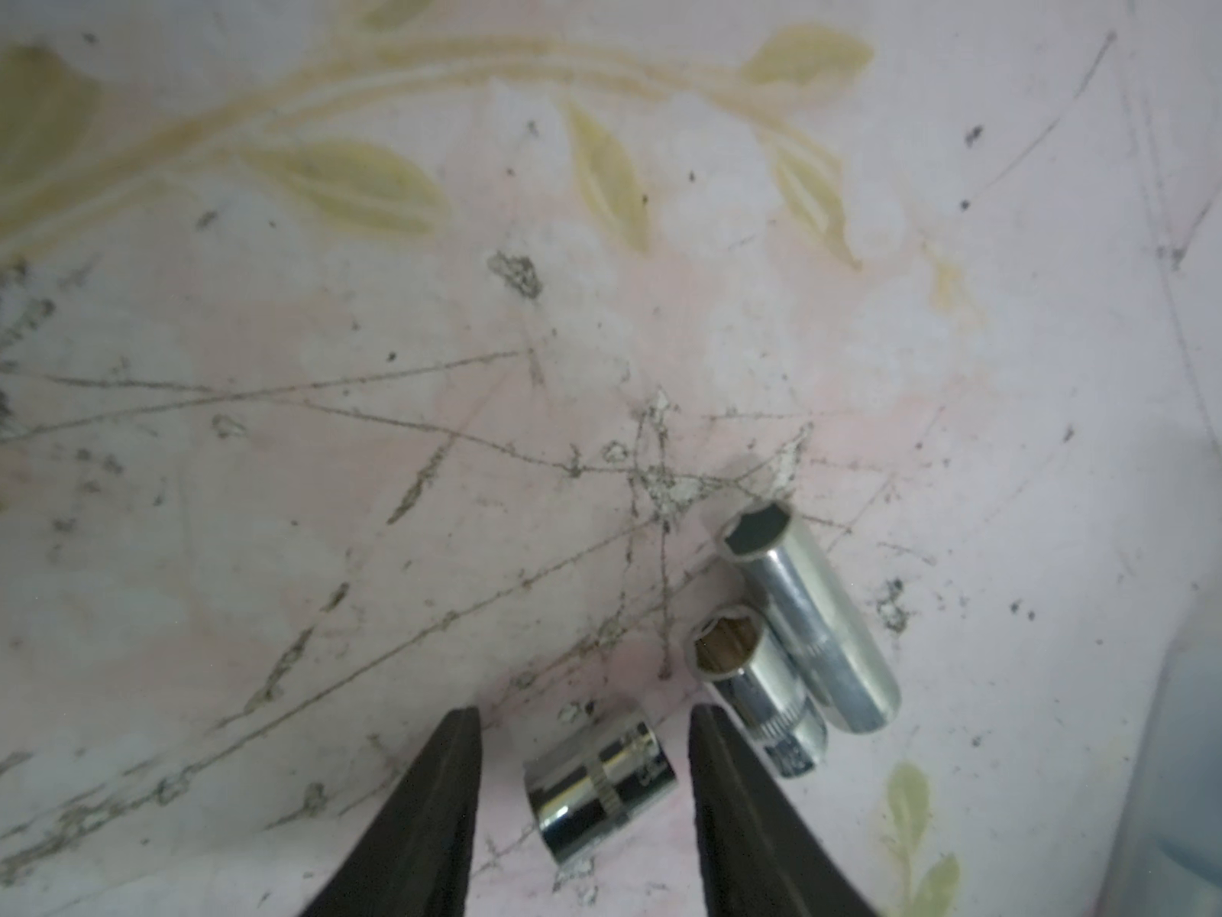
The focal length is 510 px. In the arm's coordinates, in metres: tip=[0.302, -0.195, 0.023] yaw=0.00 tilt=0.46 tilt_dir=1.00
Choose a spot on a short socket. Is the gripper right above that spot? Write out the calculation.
Short socket: pixel (739, 660)
Spot straight below the gripper: (583, 737)
Error right in the picture ≈ 0.028 m
Error up in the picture ≈ 0.014 m
Picture right, in the arm's axes = (cos(yaw), sin(yaw)) = (cos(0.00), sin(0.00)) = (1.000, 0.000)
Picture up, in the arm's axes = (-sin(yaw), cos(yaw)) = (0.000, 1.000)
Move = error right × picture right + error up × picture up = 0.028 × (1.000, 0.000) + 0.014 × (0.000, 1.000) = (0.028, 0.014) m
Goal = tip + move = (0.302, -0.195) + (0.028, 0.014) = (0.330, -0.181) m
Length of the move = √(0.028² + 0.014²) = 0.031 m
Lined up (within 0.02 m)? 0.031 ≥ 0.02, so no
